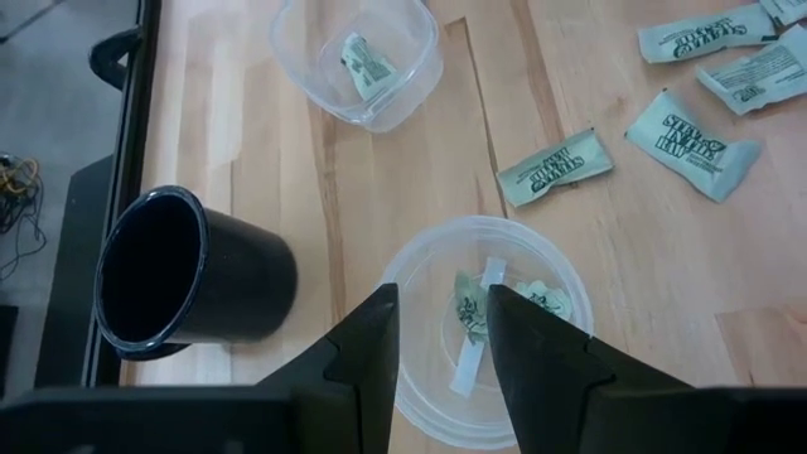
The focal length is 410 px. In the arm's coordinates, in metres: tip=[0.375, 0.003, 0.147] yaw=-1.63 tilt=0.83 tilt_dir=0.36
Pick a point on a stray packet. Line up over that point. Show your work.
Stray packet: pixel (575, 159)
Going straight down, the gripper lands at: (528, 350)
Gap right in the image ~ 0.041 m
Gap up in the image ~ 0.105 m
Image right, in the arm's axes = (cos(yaw), sin(yaw)) = (cos(-1.63), sin(-1.63)) = (-0.059, -0.998)
Image up, in the arm's axes = (-sin(yaw), cos(yaw)) = (0.998, -0.059)
Move = gap right * image right + gap up * image up = 0.041 * (-0.059, -0.998) + 0.105 * (0.998, -0.059) = (0.102, -0.047) m
Goal = tip + move = (0.375, 0.003) + (0.102, -0.047) = (0.477, -0.044) m
Distance to move = sqrt(0.102**2 + (-0.047)**2) = 0.112 m
Lined up before the move (within 0.02 m)? 0.112 >= 0.02, so no
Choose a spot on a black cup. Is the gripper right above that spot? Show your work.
Black cup: pixel (197, 271)
Going straight down, the gripper lands at: (528, 350)
Gap right in the image ~ -0.160 m
Gap up in the image ~ 0.042 m
Image right, in the arm's axes = (cos(yaw), sin(yaw)) = (cos(-1.63), sin(-1.63)) = (-0.059, -0.998)
Image up, in the arm's axes = (-sin(yaw), cos(yaw)) = (0.998, -0.059)
Move = gap right * image right + gap up * image up = -0.160 * (-0.059, -0.998) + 0.042 * (0.998, -0.059) = (0.051, 0.157) m
Goal = tip + move = (0.375, 0.003) + (0.051, 0.157) = (0.426, 0.160) m
Distance to move = sqrt(0.051**2 + 0.157**2) = 0.165 m
Lined up (within 0.02 m)? 0.165 >= 0.02, so no
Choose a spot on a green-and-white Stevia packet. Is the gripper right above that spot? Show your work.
Green-and-white Stevia packet: pixel (710, 162)
Going straight down, the gripper lands at: (528, 350)
Gap right in the image ~ 0.104 m
Gap up in the image ~ 0.086 m
Image right, in the arm's axes = (cos(yaw), sin(yaw)) = (cos(-1.63), sin(-1.63)) = (-0.059, -0.998)
Image up, in the arm's axes = (-sin(yaw), cos(yaw)) = (0.998, -0.059)
Move = gap right * image right + gap up * image up = 0.104 * (-0.059, -0.998) + 0.086 * (0.998, -0.059) = (0.080, -0.109) m
Goal = tip + move = (0.375, 0.003) + (0.080, -0.109) = (0.455, -0.106) m
Distance to move = sqrt(0.080**2 + (-0.109)**2) = 0.135 m
Lined up (within 0.02 m)? 0.135 >= 0.02, so no
